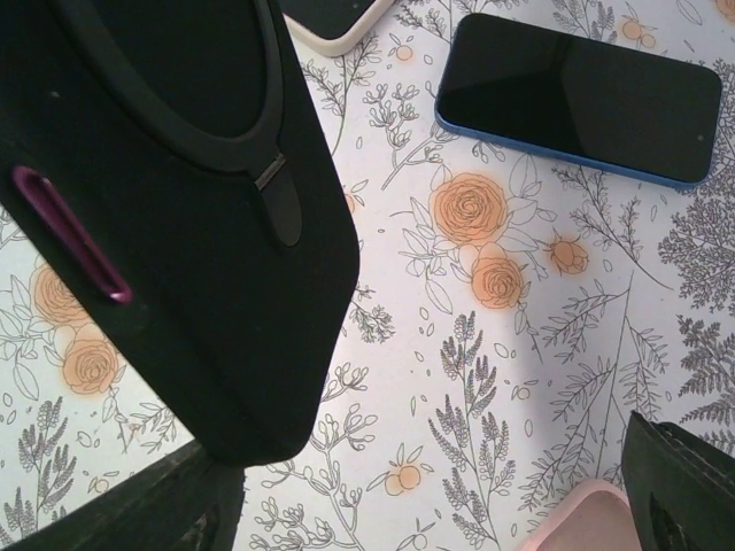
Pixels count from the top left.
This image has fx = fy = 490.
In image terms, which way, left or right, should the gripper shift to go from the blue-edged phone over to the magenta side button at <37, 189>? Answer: left
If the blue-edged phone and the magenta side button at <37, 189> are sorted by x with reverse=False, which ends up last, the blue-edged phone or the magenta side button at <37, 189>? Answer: the blue-edged phone
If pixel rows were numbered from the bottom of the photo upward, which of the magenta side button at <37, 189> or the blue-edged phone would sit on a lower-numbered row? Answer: the magenta side button
